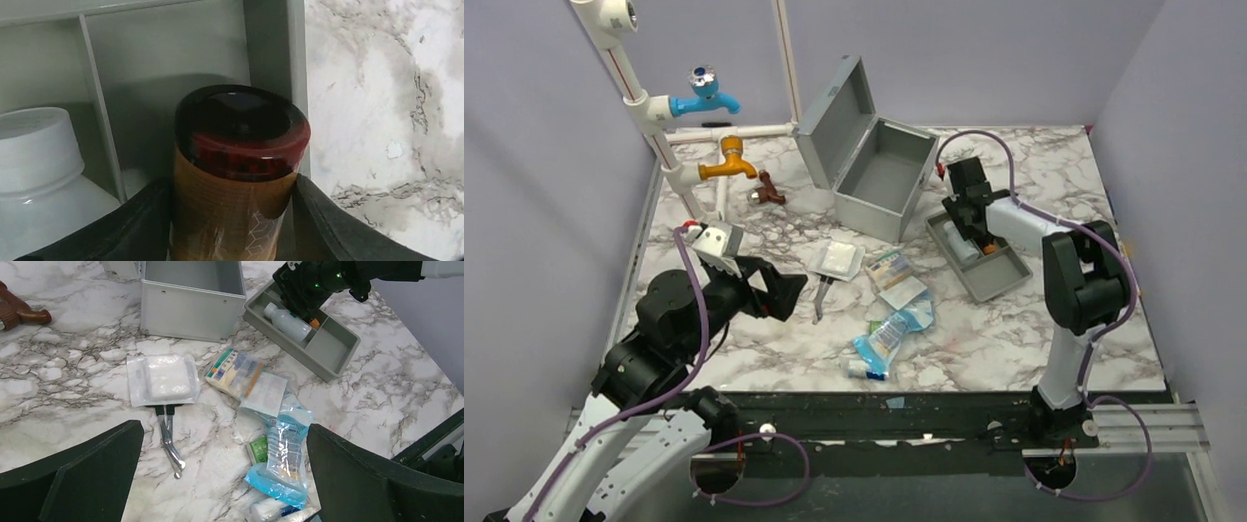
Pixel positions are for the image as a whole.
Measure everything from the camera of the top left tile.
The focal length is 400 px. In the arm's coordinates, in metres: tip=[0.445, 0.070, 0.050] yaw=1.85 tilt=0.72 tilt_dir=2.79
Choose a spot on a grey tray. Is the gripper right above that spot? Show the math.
Grey tray: pixel (294, 18)
Going straight down, the gripper lands at: (233, 184)
Offset right in the picture ≈ 0.025 m
Offset up in the picture ≈ 0.058 m
Picture right, in the arm's axes = (cos(yaw), sin(yaw)) = (cos(1.85), sin(1.85)) = (-0.276, 0.961)
Picture up, in the arm's axes = (-sin(yaw), cos(yaw)) = (-0.961, -0.276)
Move = offset right · picture right + offset up · picture up = 0.025 · (-0.276, 0.961) + 0.058 · (-0.961, -0.276) = (-0.063, 0.008) m
Goal = tip + move = (0.445, 0.070) + (-0.063, 0.008) = (0.382, 0.078) m
Length of the move = √((-0.063)² + 0.008²) = 0.064 m
Lined up (within 0.02 m)? 0.064 ≥ 0.02, so no
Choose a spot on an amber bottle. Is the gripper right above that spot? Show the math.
Amber bottle: pixel (239, 140)
Going straight down, the gripper lands at: (233, 184)
Offset right in the picture ≈ -0.006 m
Offset up in the picture ≈ 0.025 m
Picture right, in the arm's axes = (cos(yaw), sin(yaw)) = (cos(1.85), sin(1.85)) = (-0.276, 0.961)
Picture up, in the arm's axes = (-sin(yaw), cos(yaw)) = (-0.961, -0.276)
Move = offset right · picture right + offset up · picture up = -0.006 · (-0.276, 0.961) + 0.025 · (-0.961, -0.276) = (-0.022, -0.013) m
Goal = tip + move = (0.445, 0.070) + (-0.022, -0.013) = (0.423, 0.057) m
Length of the move = √((-0.022)² + (-0.013)²) = 0.026 m
Lined up (within 0.02 m)? 0.026 ≥ 0.02, so no
